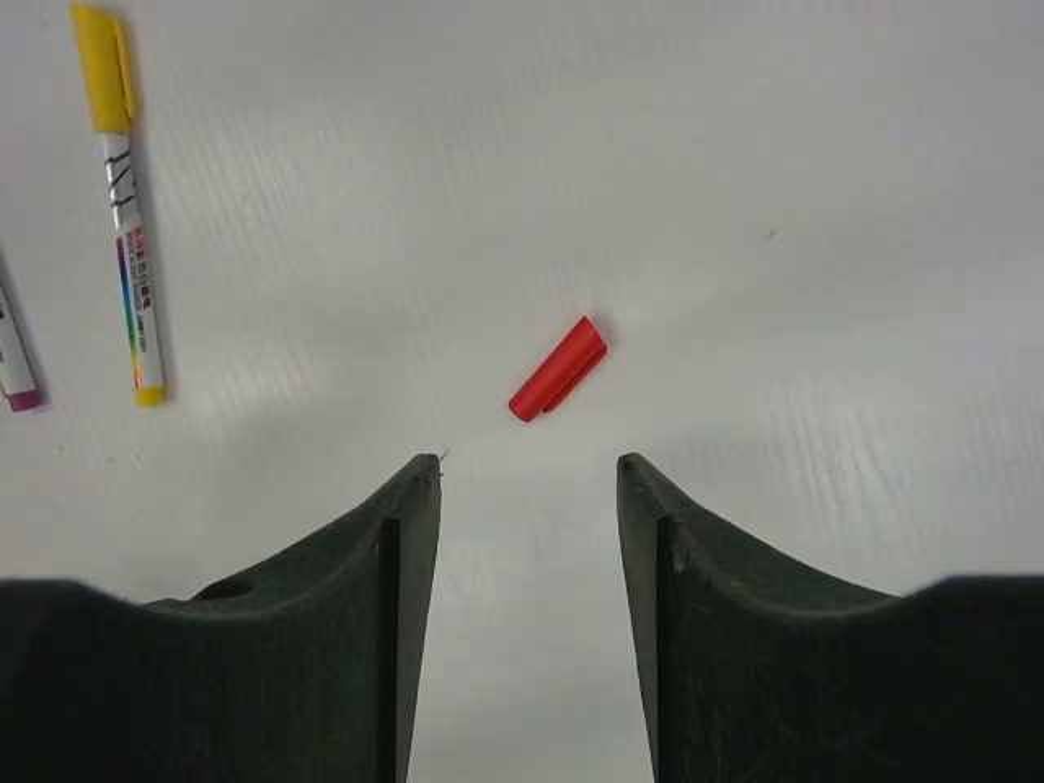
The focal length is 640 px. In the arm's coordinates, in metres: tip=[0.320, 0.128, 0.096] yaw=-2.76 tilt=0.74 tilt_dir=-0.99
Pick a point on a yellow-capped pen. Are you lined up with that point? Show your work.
Yellow-capped pen: pixel (100, 31)
Going straight down, the gripper lands at: (570, 407)
Gap right in the image ≈ -0.160 m
Gap up in the image ≈ 0.130 m
Image right, in the arm's axes = (cos(yaw), sin(yaw)) = (cos(-2.76), sin(-2.76)) = (-0.928, -0.372)
Image up, in the arm's axes = (-sin(yaw), cos(yaw)) = (0.372, -0.928)
Move = gap right × image right + gap up × image up = -0.160 × (-0.928, -0.372) + 0.130 × (0.372, -0.928) = (0.197, -0.061) m
Goal = tip + move = (0.320, 0.128) + (0.197, -0.061) = (0.517, 0.067) m
Distance to move = √(0.197² + (-0.061)²) = 0.206 m
Lined up (within 0.02 m)? 0.206 ≥ 0.02, so no
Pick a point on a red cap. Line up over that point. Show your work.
Red cap: pixel (581, 349)
Going straight down, the gripper lands at: (570, 407)
Gap right in the image ≈ 0.005 m
Gap up in the image ≈ 0.022 m
Image right, in the arm's axes = (cos(yaw), sin(yaw)) = (cos(-2.76), sin(-2.76)) = (-0.928, -0.372)
Image up, in the arm's axes = (-sin(yaw), cos(yaw)) = (0.372, -0.928)
Move = gap right × image right + gap up × image up = 0.005 × (-0.928, -0.372) + 0.022 × (0.372, -0.928) = (0.004, -0.022) m
Goal = tip + move = (0.320, 0.128) + (0.004, -0.022) = (0.324, 0.106) m
Distance to move = √(0.004² + (-0.022)²) = 0.022 m
Lined up before moving (within 0.02 m)? 0.022 ≥ 0.02, so no
